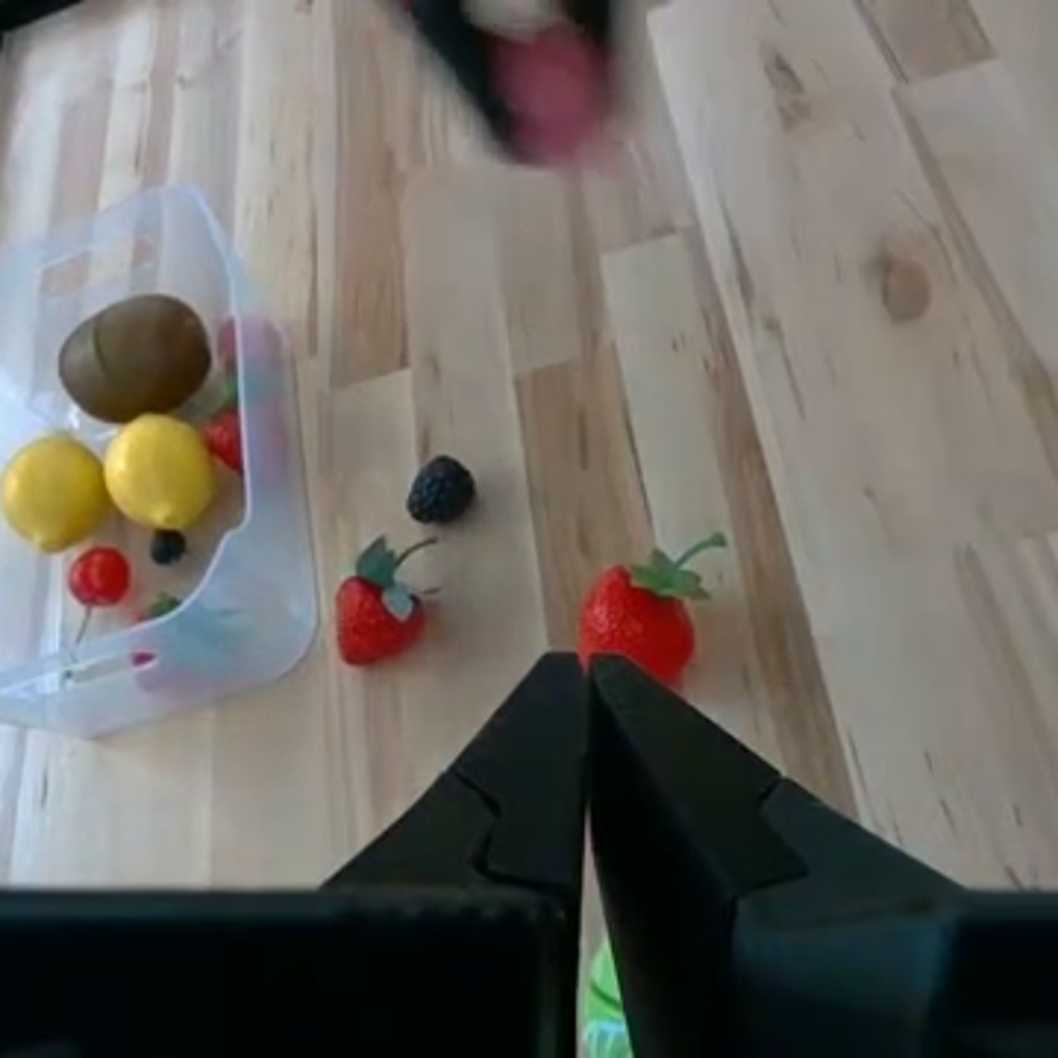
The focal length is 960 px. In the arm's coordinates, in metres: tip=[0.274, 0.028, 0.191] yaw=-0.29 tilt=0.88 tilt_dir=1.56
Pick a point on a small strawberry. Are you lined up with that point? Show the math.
Small strawberry: at (374, 612)
Going straight down, the gripper lands at: (762, 906)
Offset right in the image ~ -0.119 m
Offset up in the image ~ 0.097 m
Image right, in the arm's axes = (cos(yaw), sin(yaw)) = (cos(-0.29), sin(-0.29)) = (0.958, -0.286)
Image up, in the arm's axes = (-sin(yaw), cos(yaw)) = (0.286, 0.958)
Move = offset right * image right + offset up * image up = -0.119 * (0.958, -0.286) + 0.097 * (0.286, 0.958) = (-0.086, 0.127) m
Target = tip + move = (0.274, 0.028) + (-0.086, 0.127) = (0.188, 0.155) m
Length of the move = sqrt((-0.086)**2 + 0.127**2) = 0.153 m
Lined up (within 0.02 m)? 0.153 >= 0.02, so no
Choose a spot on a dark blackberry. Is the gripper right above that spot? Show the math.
Dark blackberry: at (442, 489)
Going straight down, the gripper lands at: (762, 906)
Offset right in the image ~ -0.097 m
Offset up in the image ~ 0.145 m
Image right, in the arm's axes = (cos(yaw), sin(yaw)) = (cos(-0.29), sin(-0.29)) = (0.958, -0.286)
Image up, in the arm's axes = (-sin(yaw), cos(yaw)) = (0.286, 0.958)
Move = offset right * image right + offset up * image up = -0.097 * (0.958, -0.286) + 0.145 * (0.286, 0.958) = (-0.051, 0.167) m
Target = tip + move = (0.274, 0.028) + (-0.051, 0.167) = (0.223, 0.195) m
Length of the move = sqrt((-0.051)**2 + 0.167**2) = 0.175 m
Lined up (within 0.02 m)? 0.175 >= 0.02, so no
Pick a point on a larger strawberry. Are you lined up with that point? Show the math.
Larger strawberry: at (639, 615)
Going straight down, the gripper lands at: (762, 906)
Offset right in the image ~ -0.025 m
Offset up in the image ~ 0.081 m
Image right, in the arm's axes = (cos(yaw), sin(yaw)) = (cos(-0.29), sin(-0.29)) = (0.958, -0.286)
Image up, in the arm's axes = (-sin(yaw), cos(yaw)) = (0.286, 0.958)
Move = offset right * image right + offset up * image up = -0.025 * (0.958, -0.286) + 0.081 * (0.286, 0.958) = (-0.001, 0.085) m
Target = tip + move = (0.274, 0.028) + (-0.001, 0.085) = (0.273, 0.113) m
Length of the move = sqrt((-0.001)**2 + 0.085**2) = 0.085 m
Lined up (within 0.02 m)? 0.085 >= 0.02, so no
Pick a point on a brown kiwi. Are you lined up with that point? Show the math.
Brown kiwi: at (133, 351)
Going straight down, the gripper lands at: (762, 906)
Offset right in the image ~ -0.223 m
Offset up in the image ~ 0.215 m
Image right, in the arm's axes = (cos(yaw), sin(yaw)) = (cos(-0.29), sin(-0.29)) = (0.958, -0.286)
Image up, in the arm's axes = (-sin(yaw), cos(yaw)) = (0.286, 0.958)
Move = offset right * image right + offset up * image up = -0.223 * (0.958, -0.286) + 0.215 * (0.286, 0.958) = (-0.152, 0.270) m
Target = tip + move = (0.274, 0.028) + (-0.152, 0.270) = (0.122, 0.298) m
Length of the move = sqrt((-0.152)**2 + 0.270**2) = 0.310 m
Lined up (within 0.02 m)? 0.310 >= 0.02, so no
